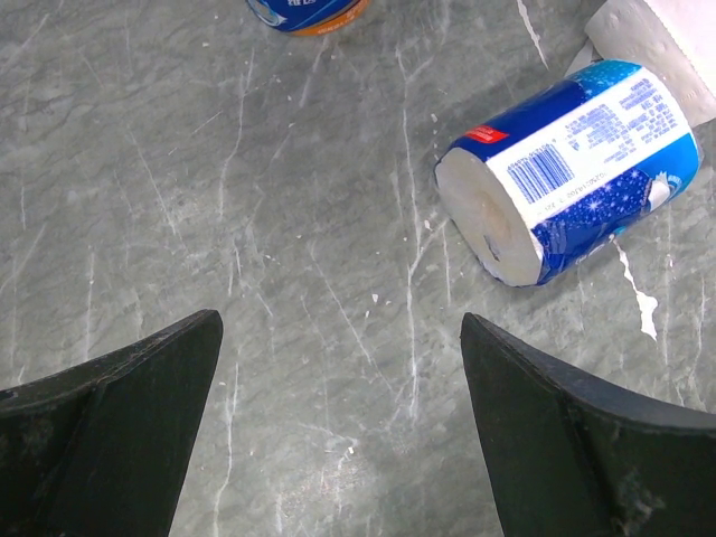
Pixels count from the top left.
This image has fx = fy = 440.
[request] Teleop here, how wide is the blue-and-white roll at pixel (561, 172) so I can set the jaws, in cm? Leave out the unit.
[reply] 9.2
